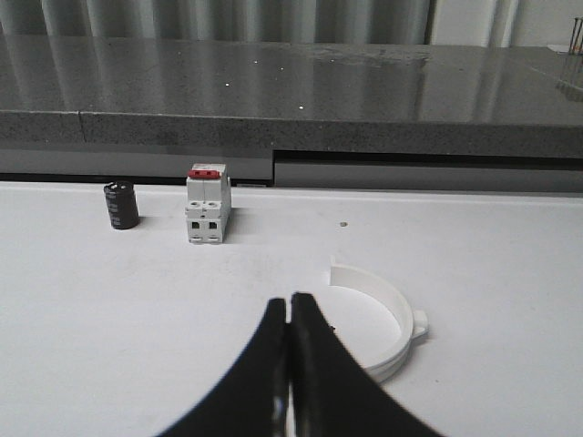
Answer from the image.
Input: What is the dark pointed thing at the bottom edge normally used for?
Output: Gripping and picking things up
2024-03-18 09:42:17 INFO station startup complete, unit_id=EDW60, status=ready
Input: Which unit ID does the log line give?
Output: EDW60
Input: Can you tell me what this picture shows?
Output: A dark gripper reaches over a white surface holding a round white object, a small white and red box-like item and a little black cylinder, with a dark panel behind them.
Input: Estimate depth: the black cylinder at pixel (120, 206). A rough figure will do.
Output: Depth: 0.48 metres.
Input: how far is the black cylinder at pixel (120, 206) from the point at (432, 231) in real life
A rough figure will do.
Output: Best guess: 0.34 metres.
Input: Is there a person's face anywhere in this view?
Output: No, there is no face in view.
